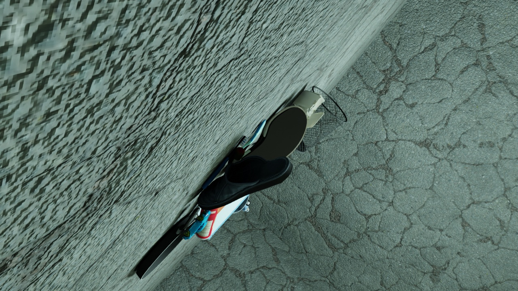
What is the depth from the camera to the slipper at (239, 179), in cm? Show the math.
Edges: (197, 202), (292, 164)
Actual span parallel to the image plane ≈ 24.9 cm
Span in pixels = √((292 − 197)² + (202 − 164)²) = 102 px
Focal length ≈ 370 px
Depth = focal length × actual span ÷ span in pixels = 370 × 24.9 ÷ 102 = 90.3 cm
